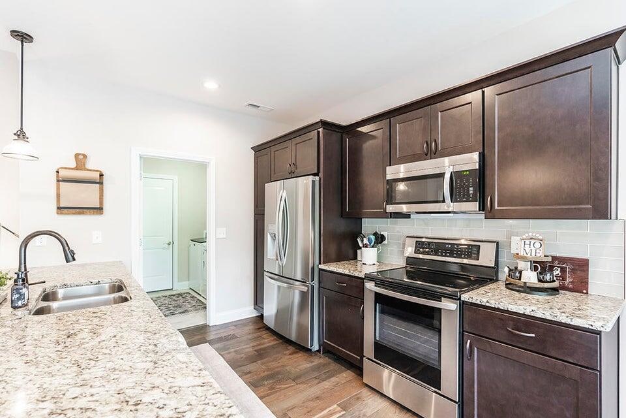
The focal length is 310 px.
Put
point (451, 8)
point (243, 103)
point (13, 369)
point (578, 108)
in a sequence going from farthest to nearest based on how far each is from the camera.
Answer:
point (243, 103)
point (451, 8)
point (578, 108)
point (13, 369)

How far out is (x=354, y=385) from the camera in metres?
2.49

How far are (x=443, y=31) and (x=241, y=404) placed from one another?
8.68 feet

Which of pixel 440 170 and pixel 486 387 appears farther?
pixel 440 170

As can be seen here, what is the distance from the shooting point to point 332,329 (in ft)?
9.51

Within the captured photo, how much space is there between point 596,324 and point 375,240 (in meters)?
1.81

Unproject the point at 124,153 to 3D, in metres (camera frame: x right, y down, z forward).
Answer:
(-1.93, -0.57, 3.18)

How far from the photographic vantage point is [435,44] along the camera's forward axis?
245cm

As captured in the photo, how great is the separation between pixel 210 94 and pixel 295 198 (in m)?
1.49

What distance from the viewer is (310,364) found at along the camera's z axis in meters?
2.84

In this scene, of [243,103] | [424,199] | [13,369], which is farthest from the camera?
[243,103]

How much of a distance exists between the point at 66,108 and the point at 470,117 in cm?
347

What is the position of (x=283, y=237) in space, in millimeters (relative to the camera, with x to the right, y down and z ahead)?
(-308, 302, 3311)

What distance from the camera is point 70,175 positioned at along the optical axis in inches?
112

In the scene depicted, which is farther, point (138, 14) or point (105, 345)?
point (138, 14)

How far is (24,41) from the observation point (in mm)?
2352

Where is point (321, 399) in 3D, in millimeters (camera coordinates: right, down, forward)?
(60, 1409, 2309)

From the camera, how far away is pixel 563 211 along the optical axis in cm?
176

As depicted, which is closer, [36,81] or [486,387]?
[486,387]

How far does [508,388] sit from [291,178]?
250cm

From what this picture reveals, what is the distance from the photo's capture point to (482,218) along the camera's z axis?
2.40 meters

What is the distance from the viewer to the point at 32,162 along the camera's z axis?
2.73 m

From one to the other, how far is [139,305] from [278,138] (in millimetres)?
2462
